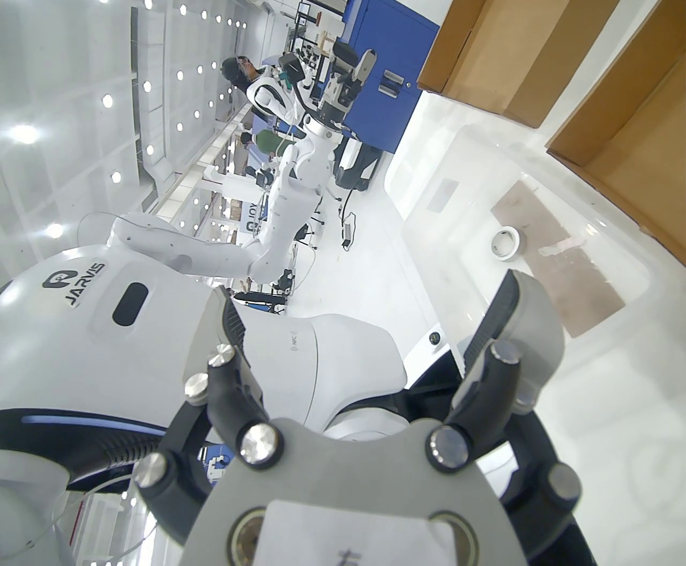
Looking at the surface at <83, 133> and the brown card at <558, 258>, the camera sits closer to the brown card at <558, 258>.
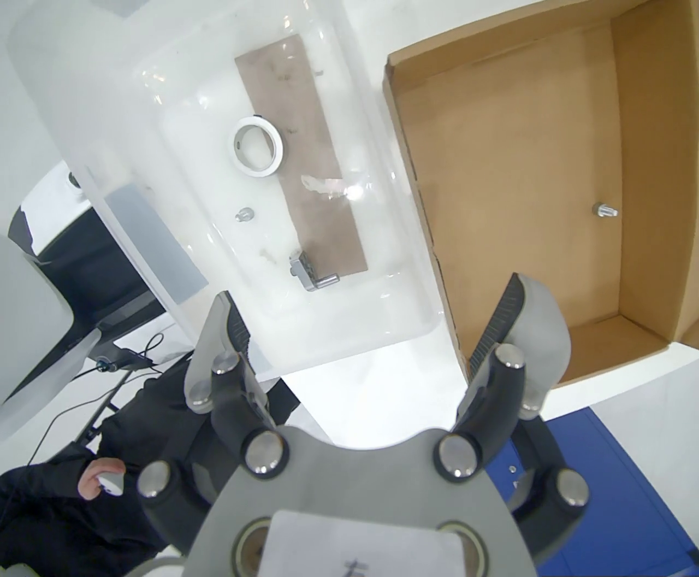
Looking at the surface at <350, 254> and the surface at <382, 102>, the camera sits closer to the surface at <382, 102>.
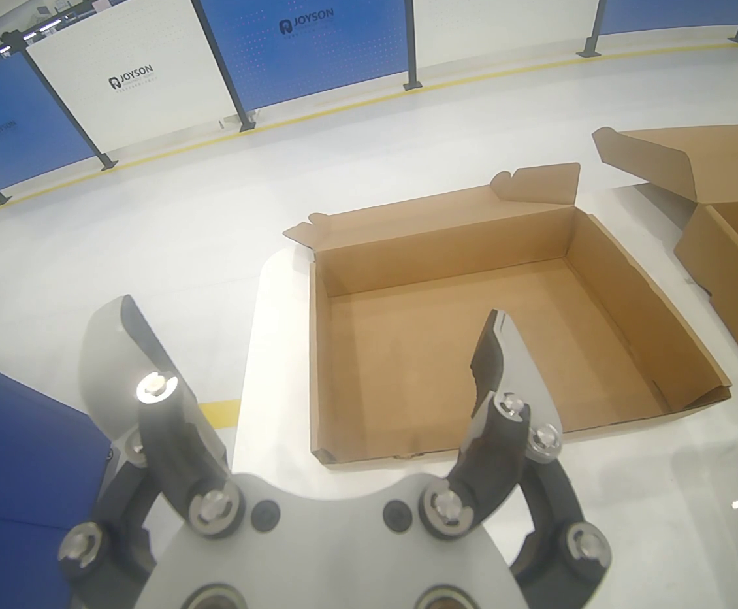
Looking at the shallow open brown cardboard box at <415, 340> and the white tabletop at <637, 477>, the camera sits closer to the white tabletop.
